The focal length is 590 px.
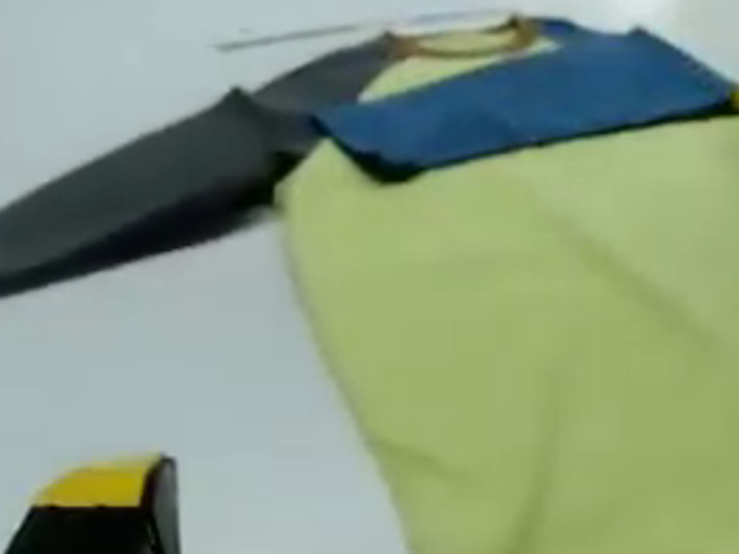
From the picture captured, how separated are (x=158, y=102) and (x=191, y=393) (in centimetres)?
26.2

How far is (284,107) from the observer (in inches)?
14.80

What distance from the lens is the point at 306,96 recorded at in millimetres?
385

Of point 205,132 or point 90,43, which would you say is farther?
point 90,43

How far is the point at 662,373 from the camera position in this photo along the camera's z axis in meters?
0.206

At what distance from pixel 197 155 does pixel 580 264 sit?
22.3 centimetres

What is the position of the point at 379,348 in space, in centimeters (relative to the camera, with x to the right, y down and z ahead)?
(0.3, 2.7, 23.0)

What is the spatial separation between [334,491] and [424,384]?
0.053m

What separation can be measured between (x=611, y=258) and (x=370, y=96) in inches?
7.83

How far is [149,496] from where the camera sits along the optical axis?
0.094m

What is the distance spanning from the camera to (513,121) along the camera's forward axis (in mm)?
345

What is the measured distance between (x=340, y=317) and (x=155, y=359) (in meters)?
0.080

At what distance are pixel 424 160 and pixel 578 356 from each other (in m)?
0.144

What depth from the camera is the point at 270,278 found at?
26.5cm

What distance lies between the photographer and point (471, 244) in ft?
0.883

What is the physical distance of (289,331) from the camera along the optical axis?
0.791ft

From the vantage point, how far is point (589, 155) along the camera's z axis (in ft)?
1.043

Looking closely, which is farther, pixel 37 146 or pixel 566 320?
pixel 37 146

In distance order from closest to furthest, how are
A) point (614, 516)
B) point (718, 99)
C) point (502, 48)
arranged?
point (614, 516) → point (718, 99) → point (502, 48)

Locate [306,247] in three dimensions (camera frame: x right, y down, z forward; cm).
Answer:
(-2.9, -1.3, 27.4)

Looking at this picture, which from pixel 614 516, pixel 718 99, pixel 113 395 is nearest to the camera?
pixel 614 516

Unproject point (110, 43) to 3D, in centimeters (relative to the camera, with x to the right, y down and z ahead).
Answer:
(-26.5, -21.2, 51.1)
